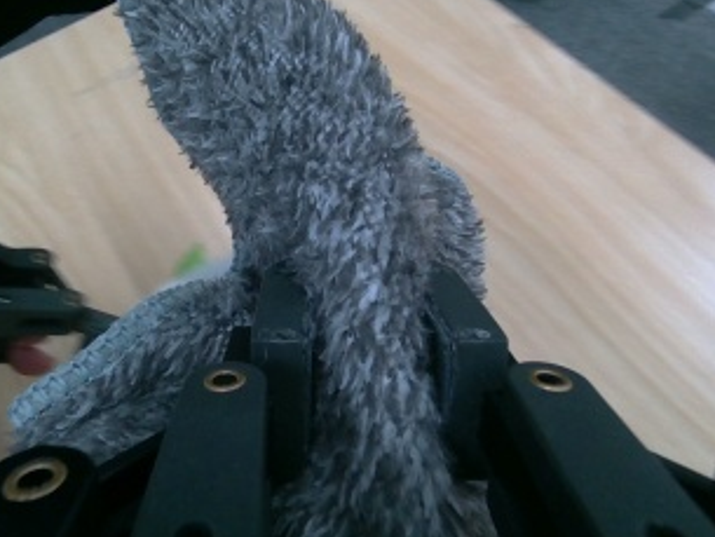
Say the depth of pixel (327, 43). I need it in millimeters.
90 mm

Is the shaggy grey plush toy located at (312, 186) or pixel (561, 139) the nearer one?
the shaggy grey plush toy located at (312, 186)

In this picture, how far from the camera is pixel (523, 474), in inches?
2.5 in

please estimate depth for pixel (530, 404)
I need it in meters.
0.067 m

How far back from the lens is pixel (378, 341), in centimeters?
7.8 cm

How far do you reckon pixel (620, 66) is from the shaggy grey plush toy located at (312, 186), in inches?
54.1 in

